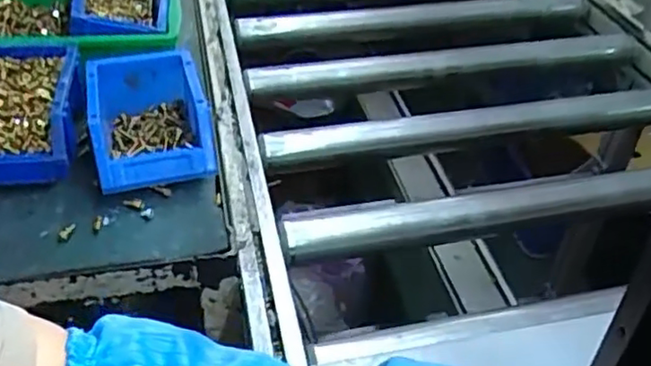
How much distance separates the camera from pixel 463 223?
0.671 m

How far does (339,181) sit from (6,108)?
0.387 m

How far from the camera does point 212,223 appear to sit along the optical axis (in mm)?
590

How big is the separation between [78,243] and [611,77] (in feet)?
2.786

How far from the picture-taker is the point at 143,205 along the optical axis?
1.926 ft

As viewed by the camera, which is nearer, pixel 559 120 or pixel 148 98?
pixel 148 98

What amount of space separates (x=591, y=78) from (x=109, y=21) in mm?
742

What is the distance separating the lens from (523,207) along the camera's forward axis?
68.4 cm

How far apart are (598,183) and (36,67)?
61.8cm

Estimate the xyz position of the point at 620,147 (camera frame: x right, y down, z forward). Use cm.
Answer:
(53.1, -6.4, 113.1)

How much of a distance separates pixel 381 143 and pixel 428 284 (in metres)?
0.562

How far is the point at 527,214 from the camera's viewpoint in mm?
686

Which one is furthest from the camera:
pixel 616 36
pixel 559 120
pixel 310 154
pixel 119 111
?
pixel 616 36

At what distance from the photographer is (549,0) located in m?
1.095

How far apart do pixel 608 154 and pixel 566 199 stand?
0.523m

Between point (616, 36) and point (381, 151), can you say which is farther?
point (616, 36)

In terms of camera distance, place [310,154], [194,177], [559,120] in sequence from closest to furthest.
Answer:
[194,177]
[310,154]
[559,120]

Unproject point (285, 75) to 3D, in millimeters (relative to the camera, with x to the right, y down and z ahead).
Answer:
(-55, -148, 870)

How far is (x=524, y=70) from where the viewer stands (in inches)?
39.35

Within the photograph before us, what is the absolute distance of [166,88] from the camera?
679mm

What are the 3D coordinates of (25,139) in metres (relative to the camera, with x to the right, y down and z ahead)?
(-0.280, -0.041, 0.593)

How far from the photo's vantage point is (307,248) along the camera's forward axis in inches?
25.36
